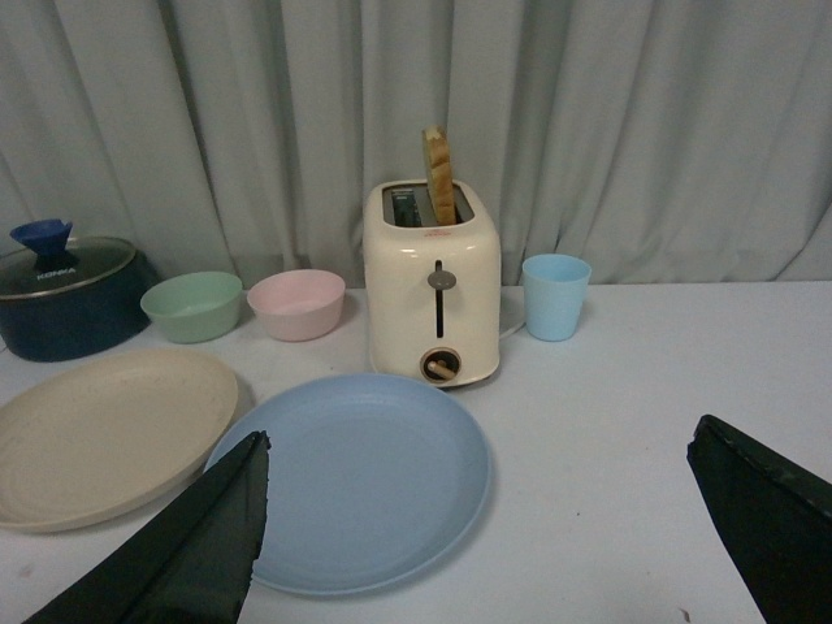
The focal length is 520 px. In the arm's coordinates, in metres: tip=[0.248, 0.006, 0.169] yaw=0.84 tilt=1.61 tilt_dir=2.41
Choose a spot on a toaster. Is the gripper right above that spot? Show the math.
Toaster: at (432, 273)
Going straight down, the gripper lands: below the picture
Gap right in the picture ≈ 0.001 m
Gap up in the picture ≈ 0.333 m
Picture right, in the arm's axes = (cos(yaw), sin(yaw)) = (cos(0.84), sin(0.84)) = (0.667, 0.745)
Picture up, in the arm's axes = (-sin(yaw), cos(yaw)) = (-0.745, 0.667)
Move = gap right * picture right + gap up * picture up = 0.001 * (0.667, 0.745) + 0.333 * (-0.745, 0.667) = (-0.247, 0.223) m
New position = tip + move = (0.248, 0.006) + (-0.247, 0.223) = (0.001, 0.229) m
Length of the move = sqrt((-0.247)^2 + 0.223^2) = 0.333 m
Lined up (within 0.02 m)? 0.333 >= 0.02, so no
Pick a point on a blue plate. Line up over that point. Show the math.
Blue plate: at (380, 462)
Going straight down, the gripper lands: below the picture
Gap right in the picture ≈ -0.047 m
Gap up in the picture ≈ 0.253 m
Picture right, in the arm's axes = (cos(yaw), sin(yaw)) = (cos(0.84), sin(0.84)) = (0.667, 0.745)
Picture up, in the arm's axes = (-sin(yaw), cos(yaw)) = (-0.745, 0.667)
Move = gap right * picture right + gap up * picture up = -0.047 * (0.667, 0.745) + 0.253 * (-0.745, 0.667) = (-0.220, 0.134) m
New position = tip + move = (0.248, 0.006) + (-0.220, 0.134) = (0.028, 0.140) m
Length of the move = sqrt((-0.220)^2 + 0.134^2) = 0.258 m
Already lined up (within 0.02 m)? 0.258 >= 0.02, so no
